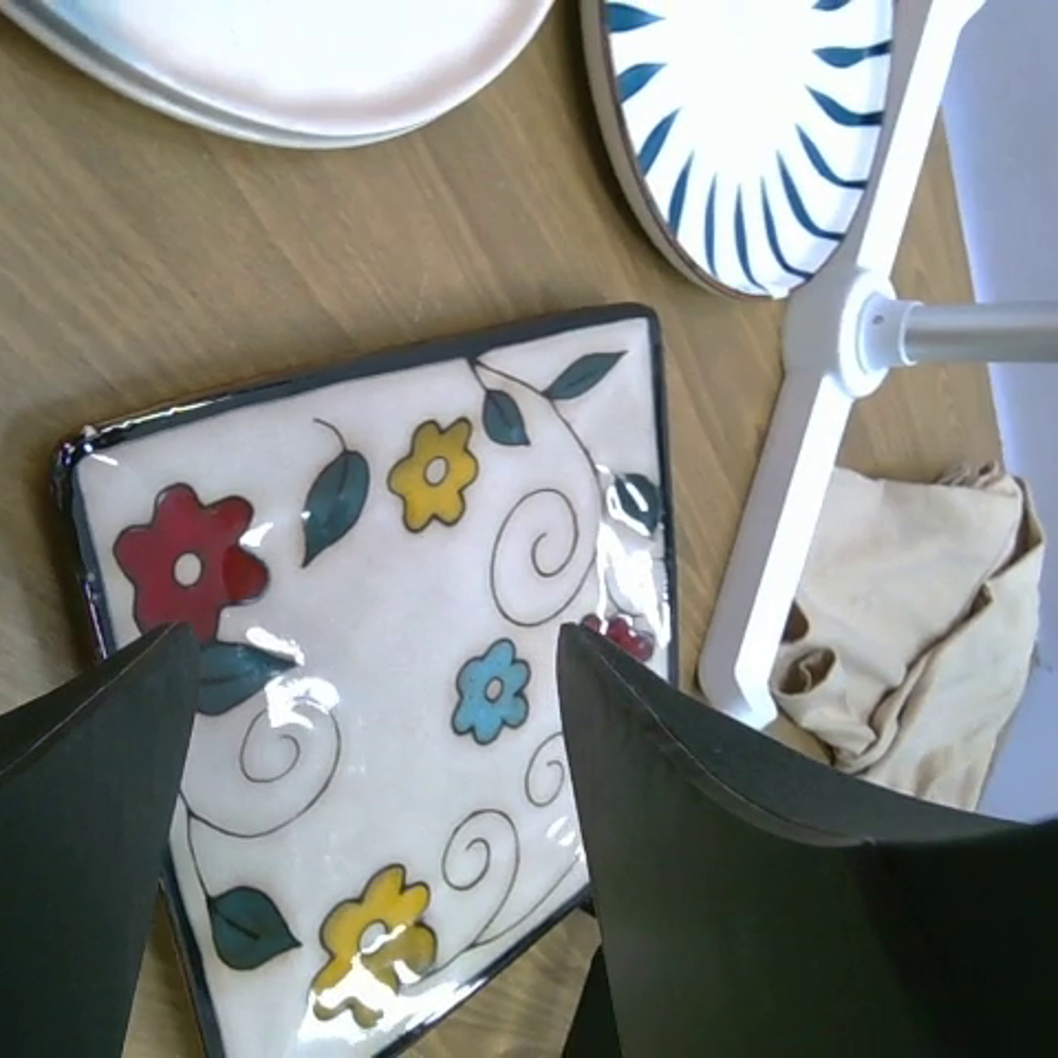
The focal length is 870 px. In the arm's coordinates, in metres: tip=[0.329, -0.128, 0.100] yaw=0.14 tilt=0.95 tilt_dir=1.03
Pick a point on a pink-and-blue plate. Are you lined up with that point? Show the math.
Pink-and-blue plate: at (294, 56)
Spot straight below the gripper: (183, 577)
Gap right in the picture ≈ 0.027 m
Gap up in the picture ≈ 0.116 m
Picture right, in the arm's axes = (cos(yaw), sin(yaw)) = (cos(0.14), sin(0.14)) = (0.990, 0.140)
Picture up, in the arm's axes = (-sin(yaw), cos(yaw)) = (-0.140, 0.990)
Move = gap right * picture right + gap up * picture up = 0.027 * (0.990, 0.140) + 0.116 * (-0.140, 0.990) = (0.010, 0.119) m
Target = tip + move = (0.329, -0.128) + (0.010, 0.119) = (0.339, -0.009) m
Length of the move = sqrt(0.010^2 + 0.119^2) = 0.119 m
Lined up (within 0.02 m)? 0.119 >= 0.02, so no
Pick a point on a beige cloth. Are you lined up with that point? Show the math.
Beige cloth: at (902, 618)
Spot straight below the gripper: (183, 577)
Gap right in the picture ≈ 0.417 m
Gap up in the picture ≈ -0.087 m
Picture right, in the arm's axes = (cos(yaw), sin(yaw)) = (cos(0.14), sin(0.14)) = (0.990, 0.140)
Picture up, in the arm's axes = (-sin(yaw), cos(yaw)) = (-0.140, 0.990)
Move = gap right * picture right + gap up * picture up = 0.417 * (0.990, 0.140) + (-0.087) * (-0.140, 0.990) = (0.425, -0.028) m
Target = tip + move = (0.329, -0.128) + (0.425, -0.028) = (0.754, -0.156) m
Length of the move = sqrt(0.425^2 + (-0.028)^2) = 0.426 m
Lined up (within 0.02 m)? 0.426 >= 0.02, so no
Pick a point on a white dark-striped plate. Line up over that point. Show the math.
White dark-striped plate: at (737, 133)
Spot straight below the gripper: (183, 577)
Gap right in the picture ≈ 0.235 m
Gap up in the picture ≈ 0.136 m
Picture right, in the arm's axes = (cos(yaw), sin(yaw)) = (cos(0.14), sin(0.14)) = (0.990, 0.140)
Picture up, in the arm's axes = (-sin(yaw), cos(yaw)) = (-0.140, 0.990)
Move = gap right * picture right + gap up * picture up = 0.235 * (0.990, 0.140) + 0.136 * (-0.140, 0.990) = (0.214, 0.168) m
Target = tip + move = (0.329, -0.128) + (0.214, 0.168) = (0.543, 0.040) m
Length of the move = sqrt(0.214^2 + 0.168^2) = 0.272 m
Lined up before moving (within 0.02 m)? 0.272 >= 0.02, so no
